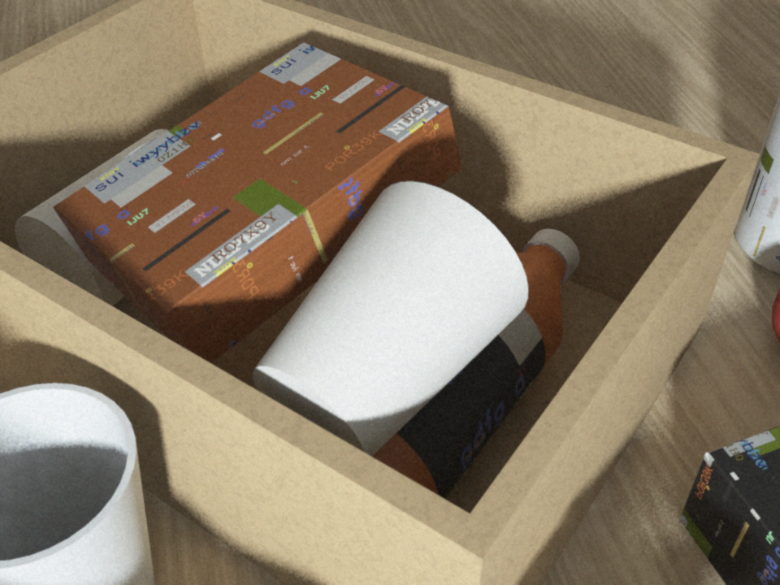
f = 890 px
camera range to the spot at pixel <224, 154> (m): 0.442
the box seen at <256, 194> camera distance (m): 0.413
the cup seen at <395, 315> camera depth (m): 0.335
straight-line distance the cup seen at <395, 315> to the box seen at <256, 194> (m): 0.114
